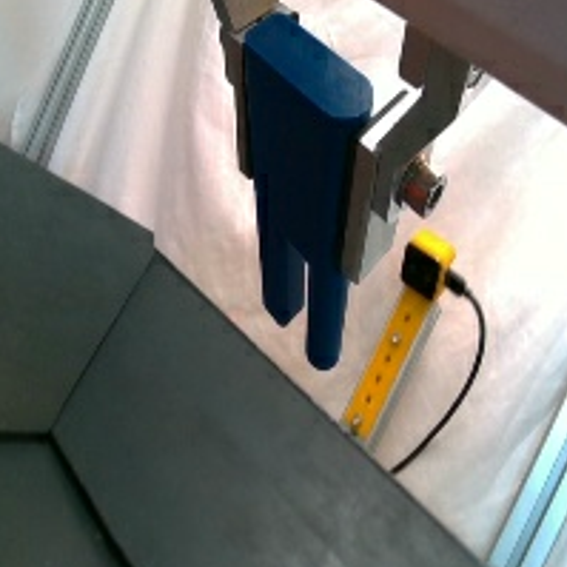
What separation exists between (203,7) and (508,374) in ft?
2.070

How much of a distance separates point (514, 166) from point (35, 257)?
1.722 ft

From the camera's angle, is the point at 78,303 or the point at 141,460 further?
the point at 78,303

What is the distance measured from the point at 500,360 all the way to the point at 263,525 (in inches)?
11.15

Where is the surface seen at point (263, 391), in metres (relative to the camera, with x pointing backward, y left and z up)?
(-0.458, 0.020, -0.083)

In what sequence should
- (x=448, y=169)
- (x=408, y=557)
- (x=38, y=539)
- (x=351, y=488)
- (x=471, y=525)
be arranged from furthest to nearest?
(x=448, y=169)
(x=471, y=525)
(x=351, y=488)
(x=408, y=557)
(x=38, y=539)

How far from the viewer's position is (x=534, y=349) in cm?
46.3

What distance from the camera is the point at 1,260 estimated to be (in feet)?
1.316

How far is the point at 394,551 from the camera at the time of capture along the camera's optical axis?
0.366 meters

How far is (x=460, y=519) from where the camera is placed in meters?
0.457

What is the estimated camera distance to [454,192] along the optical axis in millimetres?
542

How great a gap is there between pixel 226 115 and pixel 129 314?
293 mm

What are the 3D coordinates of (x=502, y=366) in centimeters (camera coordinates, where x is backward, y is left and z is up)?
(-47.2, -23.3, -6.6)

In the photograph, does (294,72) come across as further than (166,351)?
No

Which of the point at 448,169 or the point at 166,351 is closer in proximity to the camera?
the point at 166,351

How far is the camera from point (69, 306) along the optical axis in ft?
1.504

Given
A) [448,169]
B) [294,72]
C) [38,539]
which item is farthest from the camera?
[448,169]

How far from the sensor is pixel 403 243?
1.768 feet

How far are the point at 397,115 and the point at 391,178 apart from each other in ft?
0.036

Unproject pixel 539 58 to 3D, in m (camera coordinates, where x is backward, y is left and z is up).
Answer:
(-0.063, -0.037, 0.024)

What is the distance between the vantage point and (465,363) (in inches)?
19.24

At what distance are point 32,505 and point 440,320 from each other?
423 millimetres

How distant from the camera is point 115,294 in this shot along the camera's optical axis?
1.688ft
